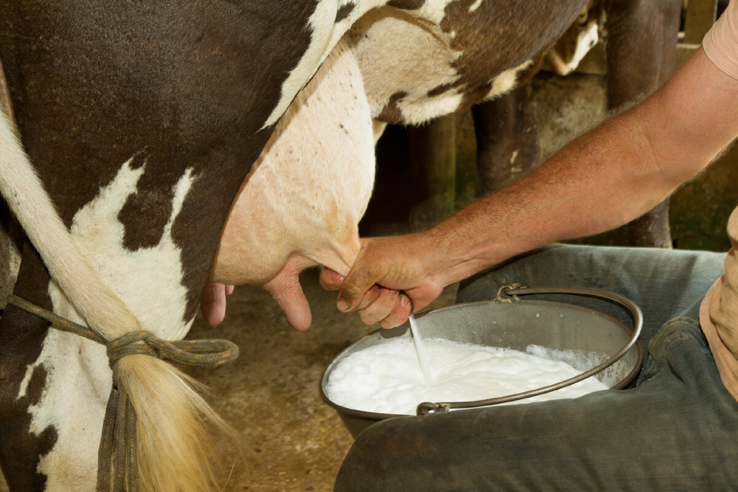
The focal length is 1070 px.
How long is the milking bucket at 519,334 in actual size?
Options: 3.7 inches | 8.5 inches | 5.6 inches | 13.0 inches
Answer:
13.0 inches
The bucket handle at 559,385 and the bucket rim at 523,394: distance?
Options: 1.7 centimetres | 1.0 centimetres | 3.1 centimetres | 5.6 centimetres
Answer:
3.1 centimetres
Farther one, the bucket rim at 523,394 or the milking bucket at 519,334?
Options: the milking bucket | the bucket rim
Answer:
the milking bucket
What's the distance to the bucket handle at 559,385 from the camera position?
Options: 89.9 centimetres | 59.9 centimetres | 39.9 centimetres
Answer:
89.9 centimetres
